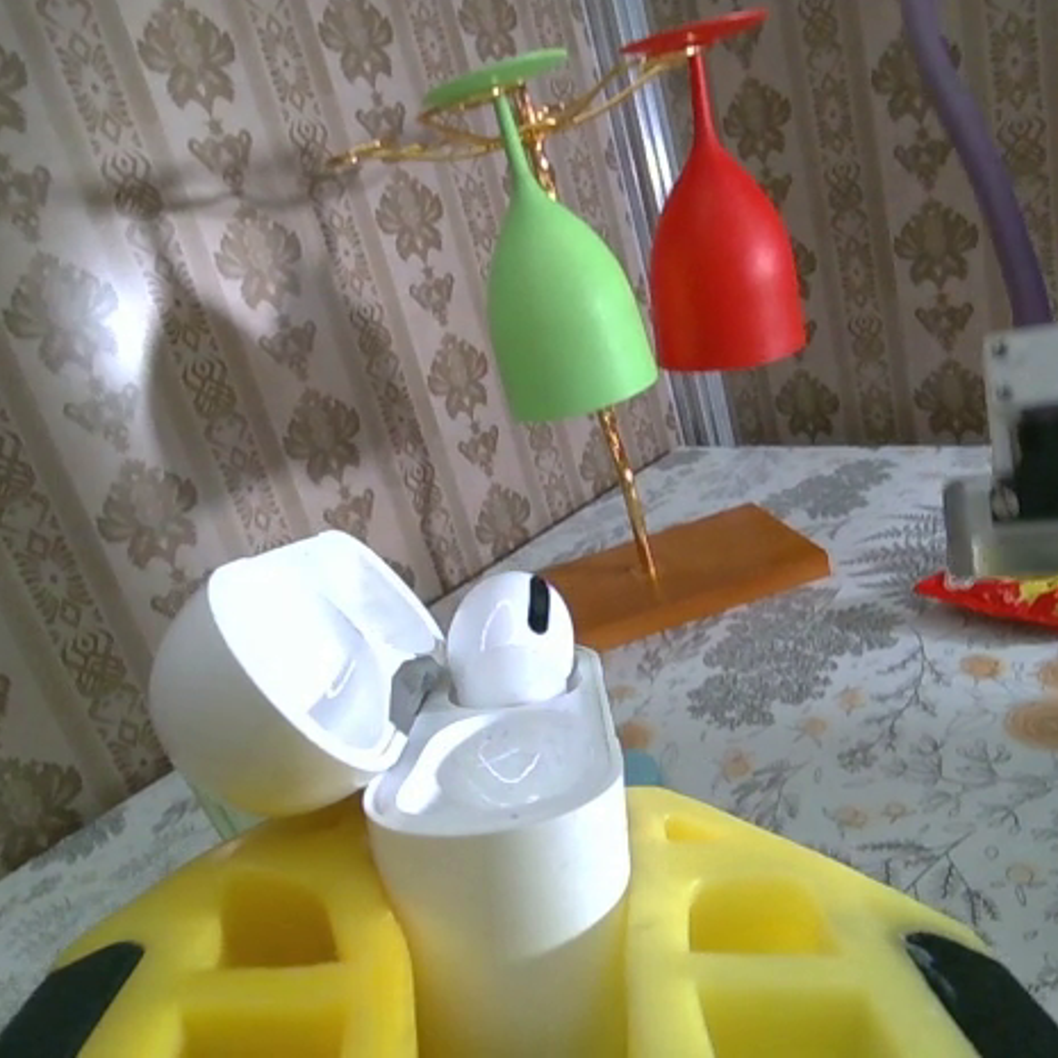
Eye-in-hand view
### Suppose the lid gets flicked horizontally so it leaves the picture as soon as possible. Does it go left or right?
Left.

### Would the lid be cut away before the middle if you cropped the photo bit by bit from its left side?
Yes.

